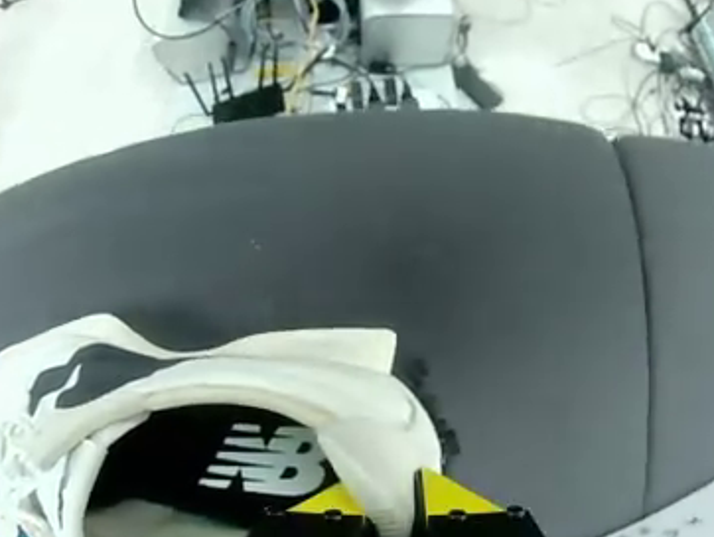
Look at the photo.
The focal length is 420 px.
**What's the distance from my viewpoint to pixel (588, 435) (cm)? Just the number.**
27.6

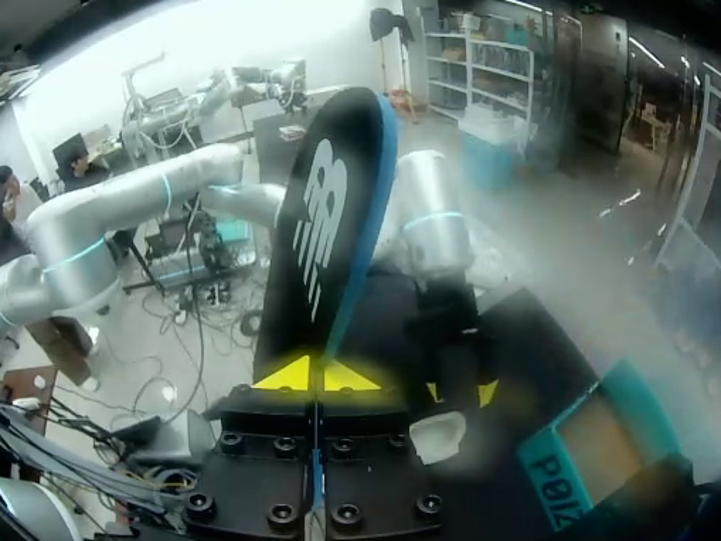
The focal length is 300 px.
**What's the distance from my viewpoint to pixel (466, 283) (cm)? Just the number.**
40.7

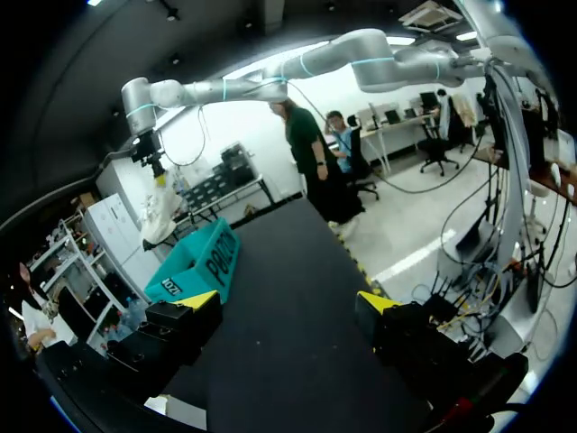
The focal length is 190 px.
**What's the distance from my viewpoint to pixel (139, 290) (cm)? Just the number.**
221.2

